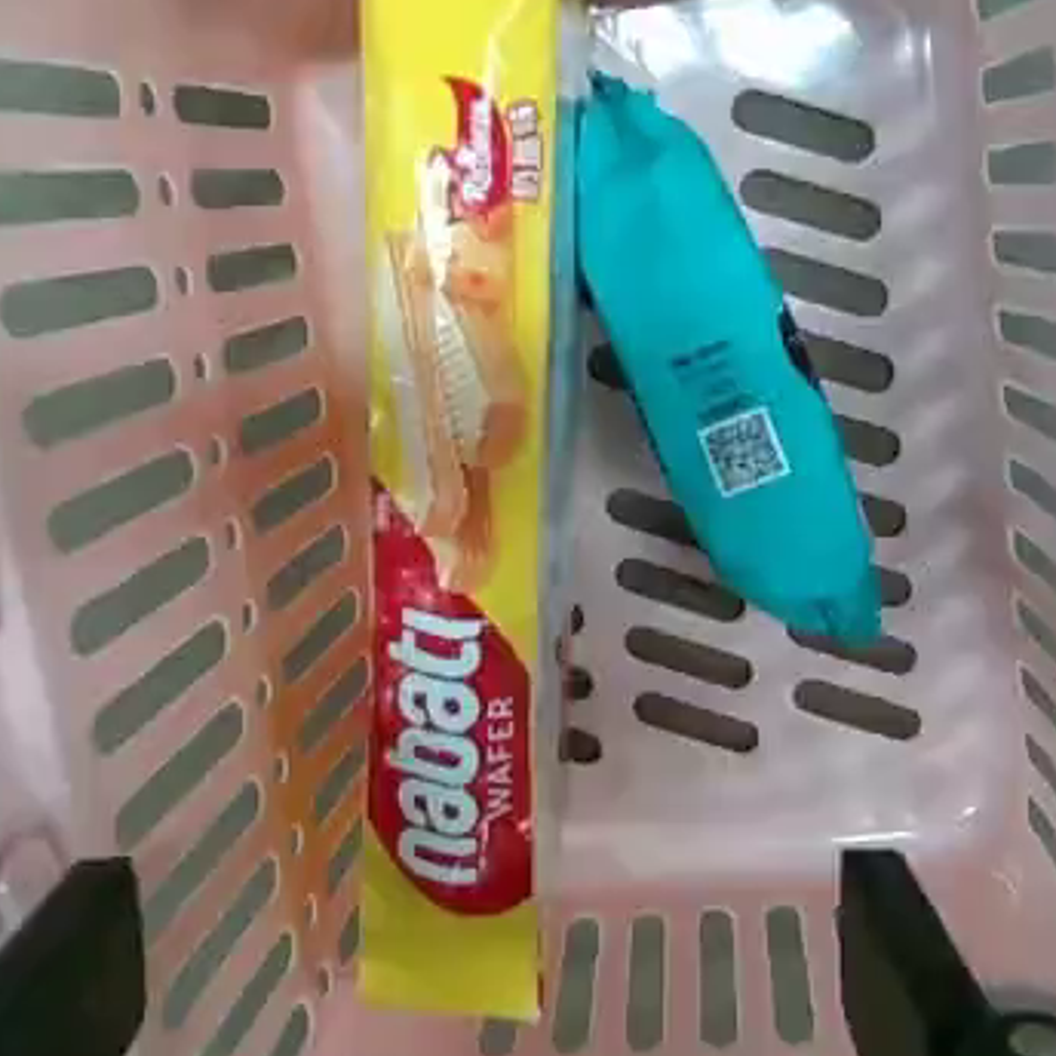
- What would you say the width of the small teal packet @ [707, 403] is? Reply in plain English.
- The width across the small teal packet @ [707, 403] works out to 3.5cm.
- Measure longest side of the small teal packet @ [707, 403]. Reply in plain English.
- The maximum extent of the small teal packet @ [707, 403] is roughly 12.3cm.
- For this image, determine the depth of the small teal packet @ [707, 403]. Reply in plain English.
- From the viewpoint of this photo, the small teal packet @ [707, 403] is 24.4cm away.
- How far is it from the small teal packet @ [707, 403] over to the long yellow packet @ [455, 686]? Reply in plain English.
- The segment joining the small teal packet @ [707, 403] and the long yellow packet @ [455, 686] has a length of 7.8cm.
